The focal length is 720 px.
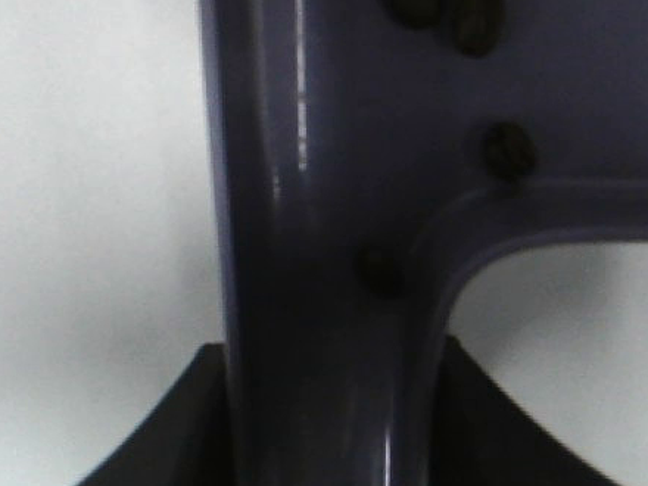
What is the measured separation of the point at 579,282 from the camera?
0.122 m

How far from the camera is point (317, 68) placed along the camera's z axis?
0.110 m

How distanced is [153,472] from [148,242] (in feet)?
0.177

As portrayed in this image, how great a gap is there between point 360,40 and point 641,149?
0.046 m

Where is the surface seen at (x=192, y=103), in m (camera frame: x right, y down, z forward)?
(-0.022, -0.023, 0.118)

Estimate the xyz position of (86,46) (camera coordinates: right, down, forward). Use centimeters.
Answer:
(-3.9, -3.2, 11.7)

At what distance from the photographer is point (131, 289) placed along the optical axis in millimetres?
131

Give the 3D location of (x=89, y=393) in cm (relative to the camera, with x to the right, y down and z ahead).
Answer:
(-4.4, 2.8, 13.9)

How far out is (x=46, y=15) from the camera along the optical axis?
0.115m

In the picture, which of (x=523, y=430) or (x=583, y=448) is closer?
(x=523, y=430)

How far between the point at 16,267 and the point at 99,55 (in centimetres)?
4.2

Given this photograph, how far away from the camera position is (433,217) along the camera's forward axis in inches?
4.55

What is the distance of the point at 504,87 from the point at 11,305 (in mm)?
95

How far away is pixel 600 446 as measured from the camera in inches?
5.26

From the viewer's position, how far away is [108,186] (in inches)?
4.90

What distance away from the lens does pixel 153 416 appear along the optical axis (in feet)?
0.310

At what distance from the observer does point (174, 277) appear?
0.425ft

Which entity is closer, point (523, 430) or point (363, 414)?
point (523, 430)

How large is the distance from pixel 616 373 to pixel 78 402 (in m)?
0.098

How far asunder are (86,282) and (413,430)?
0.063 metres

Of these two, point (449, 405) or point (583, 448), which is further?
point (583, 448)
